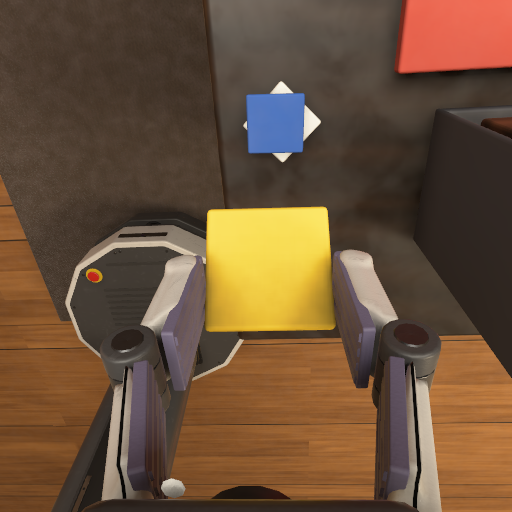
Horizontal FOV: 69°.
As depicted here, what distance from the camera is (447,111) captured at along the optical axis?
0.319 metres

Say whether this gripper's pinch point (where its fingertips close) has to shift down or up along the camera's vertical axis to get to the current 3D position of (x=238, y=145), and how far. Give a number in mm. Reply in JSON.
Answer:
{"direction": "up", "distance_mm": 119}

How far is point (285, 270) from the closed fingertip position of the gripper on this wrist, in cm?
1.6

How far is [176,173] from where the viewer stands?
1180 mm

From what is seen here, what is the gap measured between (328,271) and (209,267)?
0.047 meters

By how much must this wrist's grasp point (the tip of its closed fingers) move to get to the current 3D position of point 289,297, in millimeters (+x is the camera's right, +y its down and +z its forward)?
(8, 0, 8)

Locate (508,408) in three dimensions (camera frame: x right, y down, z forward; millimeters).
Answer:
(1143, 690, 1693)

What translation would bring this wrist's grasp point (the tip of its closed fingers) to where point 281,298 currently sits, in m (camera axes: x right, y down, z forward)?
(0.005, 0.001, 0.008)

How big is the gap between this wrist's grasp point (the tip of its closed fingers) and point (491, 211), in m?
0.192

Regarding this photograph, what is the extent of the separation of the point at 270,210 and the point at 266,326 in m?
0.047

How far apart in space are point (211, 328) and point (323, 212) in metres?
0.064

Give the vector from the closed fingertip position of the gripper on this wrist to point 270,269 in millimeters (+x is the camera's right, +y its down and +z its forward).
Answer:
(1, -10, 11)

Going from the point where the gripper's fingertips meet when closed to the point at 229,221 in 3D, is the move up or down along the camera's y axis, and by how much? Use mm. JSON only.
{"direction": "up", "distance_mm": 30}

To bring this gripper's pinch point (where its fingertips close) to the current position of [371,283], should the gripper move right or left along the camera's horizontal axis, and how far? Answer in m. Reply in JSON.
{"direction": "right", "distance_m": 0.032}

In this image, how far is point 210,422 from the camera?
181.0cm

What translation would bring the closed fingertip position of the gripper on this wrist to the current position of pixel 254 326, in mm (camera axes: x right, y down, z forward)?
(-5, 11, 5)

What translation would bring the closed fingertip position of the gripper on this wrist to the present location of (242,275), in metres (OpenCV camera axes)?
(-0.010, -0.008, 0.011)

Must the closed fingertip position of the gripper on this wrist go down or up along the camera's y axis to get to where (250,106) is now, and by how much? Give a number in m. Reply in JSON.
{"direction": "up", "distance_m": 0.144}

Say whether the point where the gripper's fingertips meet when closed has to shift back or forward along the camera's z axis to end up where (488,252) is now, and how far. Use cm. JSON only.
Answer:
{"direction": "forward", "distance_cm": 11.6}

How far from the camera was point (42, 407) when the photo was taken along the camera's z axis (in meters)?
1.793
